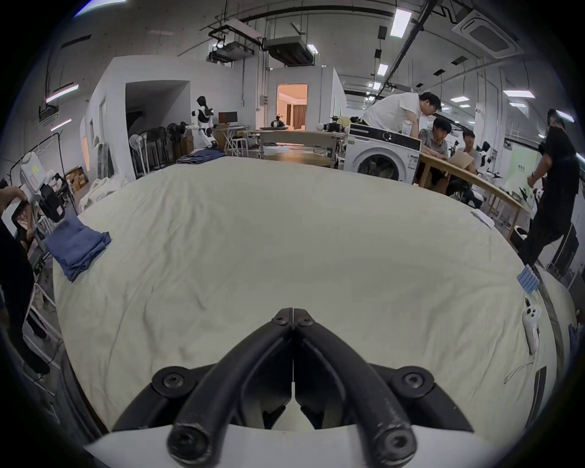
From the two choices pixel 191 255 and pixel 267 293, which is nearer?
pixel 267 293

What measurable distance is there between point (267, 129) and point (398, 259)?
1.614 metres

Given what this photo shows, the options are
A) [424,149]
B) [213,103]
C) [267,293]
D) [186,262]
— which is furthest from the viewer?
[213,103]

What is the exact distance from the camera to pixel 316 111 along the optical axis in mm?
4827

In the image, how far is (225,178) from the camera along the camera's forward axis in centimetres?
61.7

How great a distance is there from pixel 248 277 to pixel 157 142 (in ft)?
16.333

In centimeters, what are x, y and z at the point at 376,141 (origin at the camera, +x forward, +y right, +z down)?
(105.5, 61.5, -67.8)

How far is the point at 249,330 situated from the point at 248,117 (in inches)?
249.83

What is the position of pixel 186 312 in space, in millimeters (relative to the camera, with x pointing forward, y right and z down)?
(183, -138, 102)

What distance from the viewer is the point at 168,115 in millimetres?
3487

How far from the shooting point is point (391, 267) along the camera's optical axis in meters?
0.268

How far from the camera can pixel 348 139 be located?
112.7 cm

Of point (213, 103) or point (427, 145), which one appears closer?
point (427, 145)

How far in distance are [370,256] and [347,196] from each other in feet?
0.932

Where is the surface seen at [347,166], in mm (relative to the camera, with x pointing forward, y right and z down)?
(1254, 436, -531)

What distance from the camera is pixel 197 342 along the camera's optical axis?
15.4 cm

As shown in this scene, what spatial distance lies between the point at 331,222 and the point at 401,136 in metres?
1.149

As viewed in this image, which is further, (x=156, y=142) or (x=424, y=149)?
(x=156, y=142)

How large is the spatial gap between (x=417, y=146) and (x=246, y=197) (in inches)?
50.82

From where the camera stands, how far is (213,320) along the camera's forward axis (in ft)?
0.597

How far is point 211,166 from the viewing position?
783 mm

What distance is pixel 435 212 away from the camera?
19.25 inches

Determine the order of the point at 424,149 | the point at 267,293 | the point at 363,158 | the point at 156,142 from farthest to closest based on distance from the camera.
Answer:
the point at 156,142 > the point at 424,149 > the point at 363,158 > the point at 267,293
